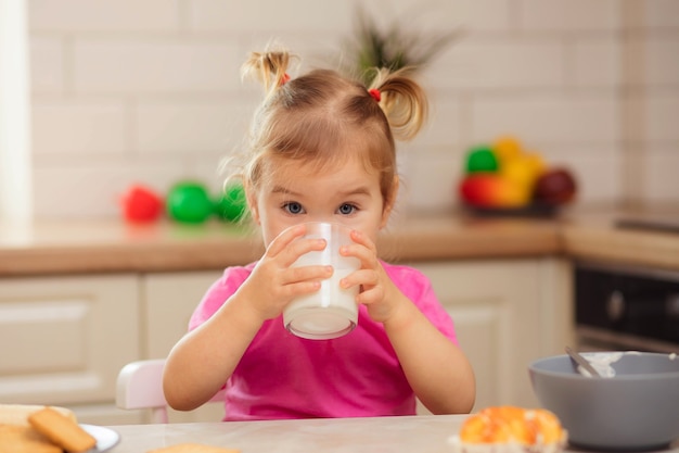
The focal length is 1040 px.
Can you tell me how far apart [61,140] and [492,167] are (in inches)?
41.2

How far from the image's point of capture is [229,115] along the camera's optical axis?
254cm

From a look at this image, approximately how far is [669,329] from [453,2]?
3.80 feet

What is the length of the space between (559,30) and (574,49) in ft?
0.21

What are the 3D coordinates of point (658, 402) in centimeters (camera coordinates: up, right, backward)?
(-13, 24, -79)

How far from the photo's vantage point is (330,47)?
258 centimetres

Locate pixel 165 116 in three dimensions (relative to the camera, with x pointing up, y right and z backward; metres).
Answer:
(0.27, -0.42, -2.53)

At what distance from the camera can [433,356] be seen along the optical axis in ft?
3.85

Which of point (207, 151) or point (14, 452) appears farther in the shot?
point (207, 151)

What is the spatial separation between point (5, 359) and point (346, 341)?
33.4 inches

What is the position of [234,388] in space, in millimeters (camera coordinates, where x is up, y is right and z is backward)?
(-209, -135, -1352)

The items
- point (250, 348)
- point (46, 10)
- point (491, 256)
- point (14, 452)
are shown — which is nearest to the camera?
point (14, 452)

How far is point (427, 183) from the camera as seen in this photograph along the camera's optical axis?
268 cm

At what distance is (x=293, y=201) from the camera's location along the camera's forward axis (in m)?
1.20

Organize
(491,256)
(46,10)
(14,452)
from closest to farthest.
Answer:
1. (14,452)
2. (491,256)
3. (46,10)

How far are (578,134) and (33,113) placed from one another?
140 centimetres

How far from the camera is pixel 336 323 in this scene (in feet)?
3.21

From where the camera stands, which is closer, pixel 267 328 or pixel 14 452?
pixel 14 452

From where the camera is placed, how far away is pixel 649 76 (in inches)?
108

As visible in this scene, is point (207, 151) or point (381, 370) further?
point (207, 151)

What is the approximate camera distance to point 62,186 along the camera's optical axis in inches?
97.9

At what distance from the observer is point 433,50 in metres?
2.60

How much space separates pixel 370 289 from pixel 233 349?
0.61 ft
